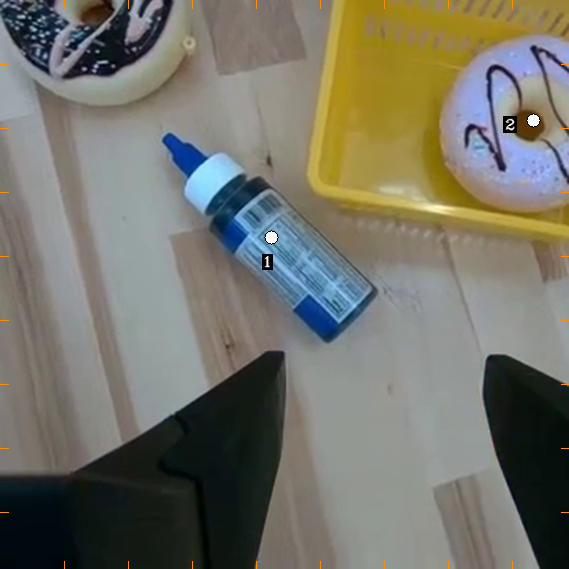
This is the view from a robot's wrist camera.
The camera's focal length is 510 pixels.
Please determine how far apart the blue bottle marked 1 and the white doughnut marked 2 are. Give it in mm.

138 millimetres

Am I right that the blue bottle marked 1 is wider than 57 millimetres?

No

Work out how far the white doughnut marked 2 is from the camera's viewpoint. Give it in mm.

245 millimetres

